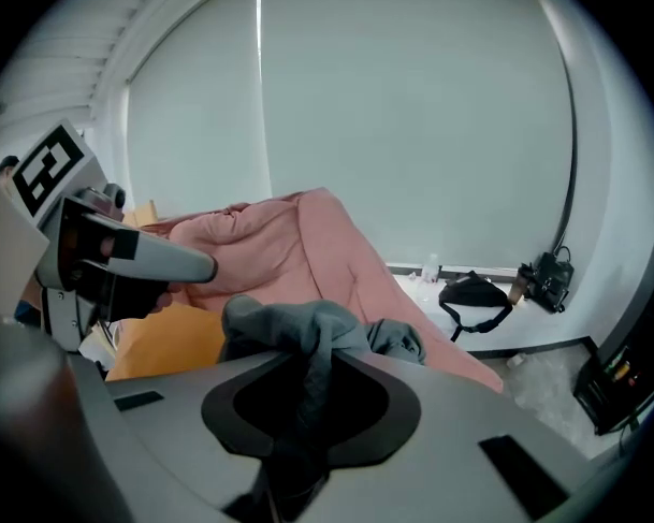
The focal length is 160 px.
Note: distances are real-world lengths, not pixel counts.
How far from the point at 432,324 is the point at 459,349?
0.085 metres

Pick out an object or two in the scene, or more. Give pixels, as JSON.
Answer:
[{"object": "cloth", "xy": [300, 324]}]

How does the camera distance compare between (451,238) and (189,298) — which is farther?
(451,238)

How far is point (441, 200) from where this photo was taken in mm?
600

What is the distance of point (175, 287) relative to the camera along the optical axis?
12.1 centimetres

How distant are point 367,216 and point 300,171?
362mm

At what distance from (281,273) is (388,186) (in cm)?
54.7

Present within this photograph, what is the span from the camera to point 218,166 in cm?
69.0

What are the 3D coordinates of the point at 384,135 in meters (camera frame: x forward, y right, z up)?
(0.532, 0.233, 0.493)

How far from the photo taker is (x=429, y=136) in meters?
0.494

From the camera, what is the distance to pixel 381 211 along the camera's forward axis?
0.679 m

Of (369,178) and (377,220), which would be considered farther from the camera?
(377,220)

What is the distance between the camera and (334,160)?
0.615 meters

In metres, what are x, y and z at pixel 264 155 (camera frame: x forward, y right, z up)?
(0.639, -0.281, 0.492)

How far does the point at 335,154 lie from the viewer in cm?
60.1

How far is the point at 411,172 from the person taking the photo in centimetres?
57.8

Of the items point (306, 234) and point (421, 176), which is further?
point (421, 176)

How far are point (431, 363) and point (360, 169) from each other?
0.681 meters
